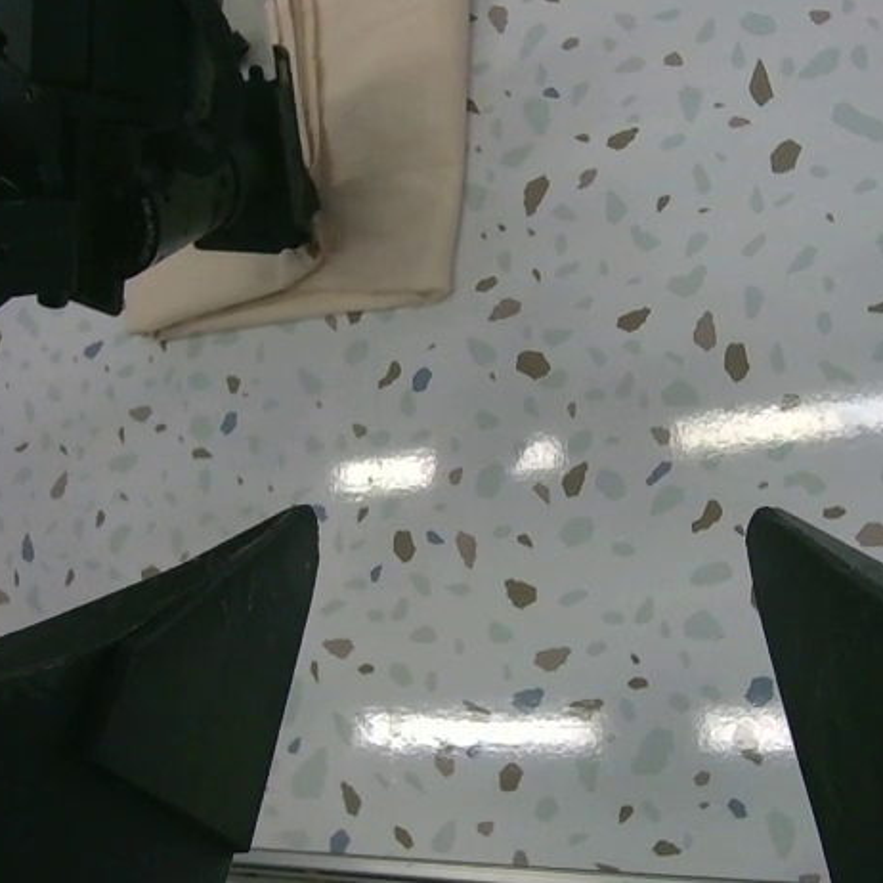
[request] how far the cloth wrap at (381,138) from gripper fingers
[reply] About 15.3 in.
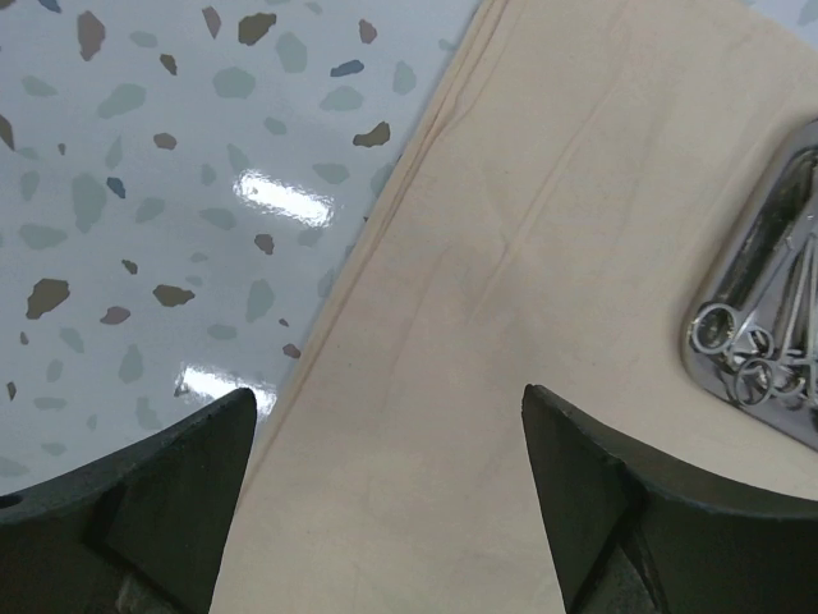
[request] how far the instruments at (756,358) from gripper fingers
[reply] About 9.2 in.
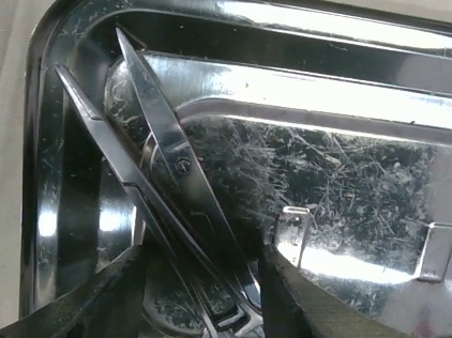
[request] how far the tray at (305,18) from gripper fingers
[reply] About 3.4 in.
